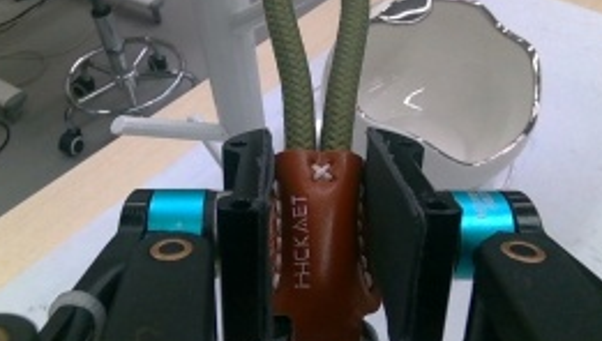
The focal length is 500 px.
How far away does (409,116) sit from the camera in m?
0.33

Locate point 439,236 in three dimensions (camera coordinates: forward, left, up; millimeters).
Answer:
(80, -22, -10)

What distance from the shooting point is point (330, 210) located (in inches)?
3.96

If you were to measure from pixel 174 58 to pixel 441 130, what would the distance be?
1.32 meters

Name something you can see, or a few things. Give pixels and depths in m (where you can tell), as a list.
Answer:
- white bowl [464, 88]: 0.339 m
- white post [224, 5]
- keychain [317, 226]: 0.100 m
- short peg [167, 127]: 0.190 m

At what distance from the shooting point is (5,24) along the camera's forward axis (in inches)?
65.94

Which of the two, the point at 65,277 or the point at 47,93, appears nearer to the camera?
the point at 65,277

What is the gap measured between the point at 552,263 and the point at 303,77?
6.2 centimetres

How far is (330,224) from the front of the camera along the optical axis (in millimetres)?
100

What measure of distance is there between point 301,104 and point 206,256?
4.7 cm

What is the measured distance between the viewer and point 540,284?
0.07 metres

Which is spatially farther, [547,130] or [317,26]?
[317,26]

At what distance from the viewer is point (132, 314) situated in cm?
6.1

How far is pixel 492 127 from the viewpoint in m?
0.32

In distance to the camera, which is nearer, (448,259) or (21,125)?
(448,259)

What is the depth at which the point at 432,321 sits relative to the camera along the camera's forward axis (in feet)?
0.28

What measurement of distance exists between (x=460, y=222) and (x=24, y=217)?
0.35m

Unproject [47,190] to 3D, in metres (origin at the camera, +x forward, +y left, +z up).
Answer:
(0.368, 0.193, -0.015)
